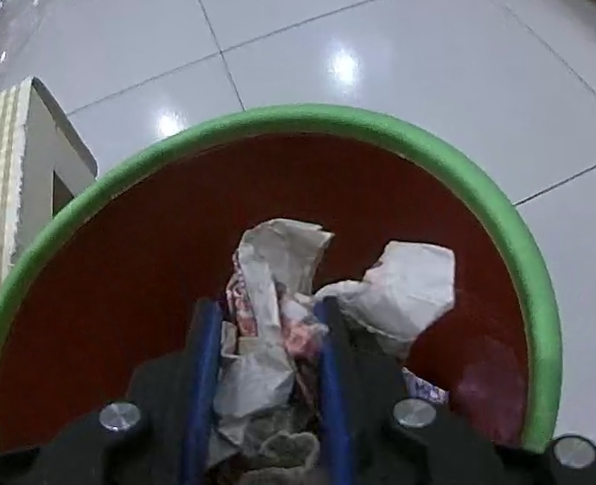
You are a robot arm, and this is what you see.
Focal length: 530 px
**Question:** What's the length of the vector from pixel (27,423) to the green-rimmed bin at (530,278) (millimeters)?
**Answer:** around 224 millimetres

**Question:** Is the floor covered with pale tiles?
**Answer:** Yes, it is.

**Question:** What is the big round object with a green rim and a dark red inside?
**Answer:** It is a bin or tub.

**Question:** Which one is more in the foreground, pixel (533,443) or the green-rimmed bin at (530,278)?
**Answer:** pixel (533,443)

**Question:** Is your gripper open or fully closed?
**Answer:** Open, with its fingers apart.

